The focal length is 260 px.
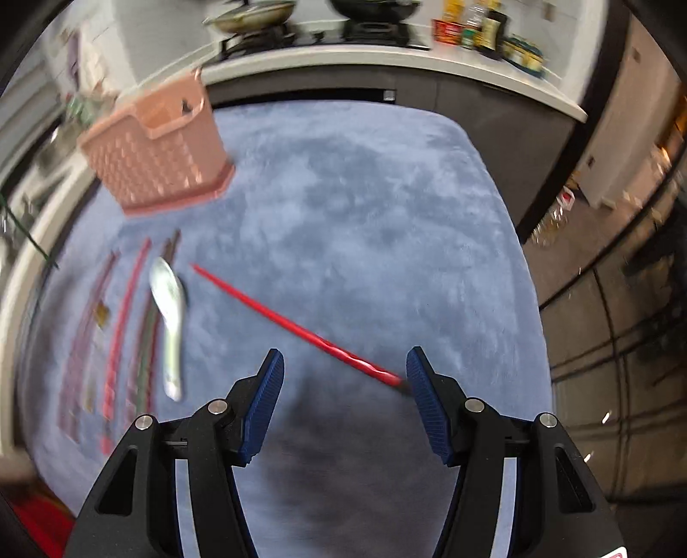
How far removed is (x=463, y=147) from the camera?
30.7cm

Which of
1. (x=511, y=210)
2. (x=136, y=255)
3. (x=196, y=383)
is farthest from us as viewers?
(x=511, y=210)

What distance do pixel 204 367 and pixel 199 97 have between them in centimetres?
26.9

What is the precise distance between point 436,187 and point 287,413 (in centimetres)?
24.8

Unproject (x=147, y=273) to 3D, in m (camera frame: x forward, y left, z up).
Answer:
(0.222, 0.206, 0.016)

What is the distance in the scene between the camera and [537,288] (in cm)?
104.2

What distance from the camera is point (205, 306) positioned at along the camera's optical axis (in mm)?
201

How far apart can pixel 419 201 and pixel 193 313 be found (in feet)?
0.75

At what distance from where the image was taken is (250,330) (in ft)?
0.62

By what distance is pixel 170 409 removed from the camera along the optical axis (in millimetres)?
162

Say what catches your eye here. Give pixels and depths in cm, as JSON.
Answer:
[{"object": "red chopstick", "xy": [296, 326], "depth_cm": 18.8}, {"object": "white spoon", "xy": [170, 309], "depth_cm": 19.5}]

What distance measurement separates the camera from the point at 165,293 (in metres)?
0.20

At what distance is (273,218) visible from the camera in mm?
238

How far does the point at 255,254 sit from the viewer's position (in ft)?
0.72

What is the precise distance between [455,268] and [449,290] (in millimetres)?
22

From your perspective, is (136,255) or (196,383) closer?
(196,383)

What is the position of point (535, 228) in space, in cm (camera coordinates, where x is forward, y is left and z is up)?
(103.1, -92.4, 29.0)

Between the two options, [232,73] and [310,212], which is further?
[232,73]
